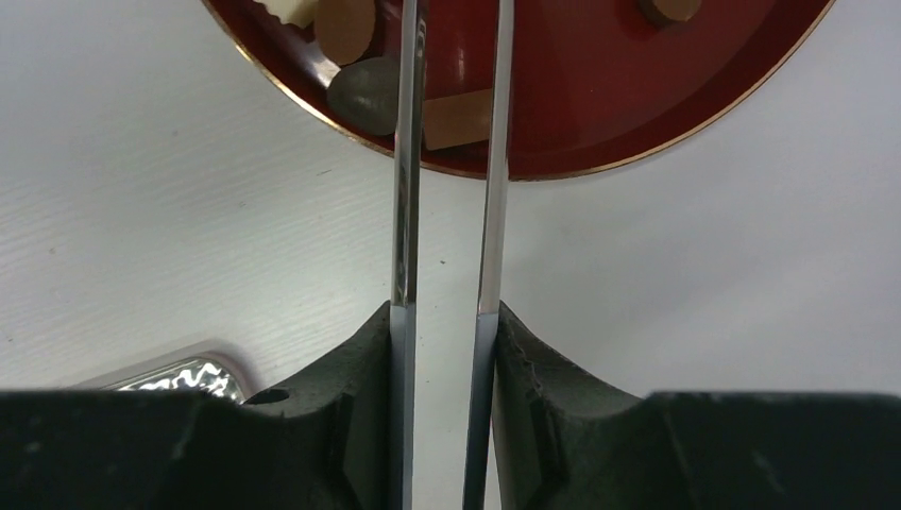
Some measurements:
Question: How far forward is the round dark-red plate seen at column 624, row 84, measured from the fingertips along where the gripper points, in cm?
Answer: 11.7 centimetres

Question: Left of the end effector or right of it, where's the round dark-red plate seen at column 624, row 84?
Answer: right

